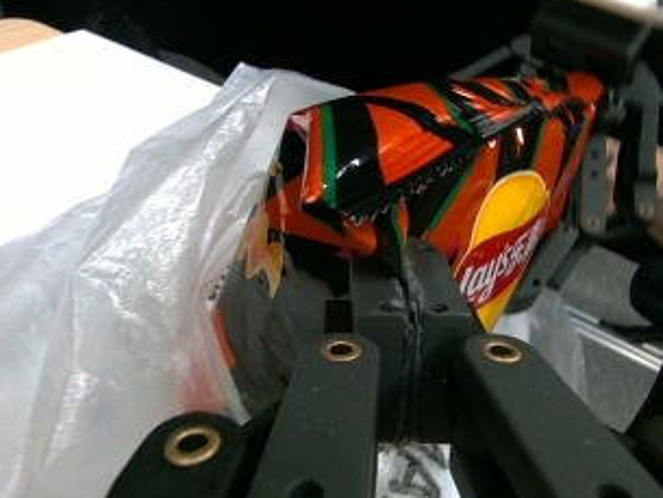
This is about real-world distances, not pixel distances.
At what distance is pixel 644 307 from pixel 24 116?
20.12 inches

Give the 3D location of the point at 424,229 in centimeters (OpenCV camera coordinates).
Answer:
(2.3, -0.5, 11.4)

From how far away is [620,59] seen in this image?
7.30 inches

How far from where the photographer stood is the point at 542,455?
5.2 cm

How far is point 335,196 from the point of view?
0.299 feet

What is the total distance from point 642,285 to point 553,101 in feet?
0.998

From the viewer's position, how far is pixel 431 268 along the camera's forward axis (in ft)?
0.310

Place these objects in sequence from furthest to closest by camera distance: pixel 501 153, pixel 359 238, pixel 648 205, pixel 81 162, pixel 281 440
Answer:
pixel 81 162, pixel 648 205, pixel 501 153, pixel 359 238, pixel 281 440

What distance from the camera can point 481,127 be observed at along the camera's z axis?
4.66 inches

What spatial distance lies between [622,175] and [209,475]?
201 mm

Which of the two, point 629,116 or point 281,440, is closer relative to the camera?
point 281,440

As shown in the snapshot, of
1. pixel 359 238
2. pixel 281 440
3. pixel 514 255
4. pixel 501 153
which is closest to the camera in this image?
pixel 281 440

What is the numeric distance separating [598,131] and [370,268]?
5.95 inches

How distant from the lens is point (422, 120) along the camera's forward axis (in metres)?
0.110

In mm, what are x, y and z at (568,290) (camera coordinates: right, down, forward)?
(729, 127, 1420)

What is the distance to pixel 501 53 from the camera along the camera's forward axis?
0.744ft

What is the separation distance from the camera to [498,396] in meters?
0.062

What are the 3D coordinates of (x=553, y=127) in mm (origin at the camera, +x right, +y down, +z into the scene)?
(68, -38, 142)

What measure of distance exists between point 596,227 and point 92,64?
1.491 feet

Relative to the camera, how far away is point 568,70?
20.7 centimetres

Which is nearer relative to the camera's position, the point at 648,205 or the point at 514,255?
the point at 514,255

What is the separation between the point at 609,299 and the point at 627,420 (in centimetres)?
42.5

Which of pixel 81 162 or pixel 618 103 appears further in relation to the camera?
pixel 81 162
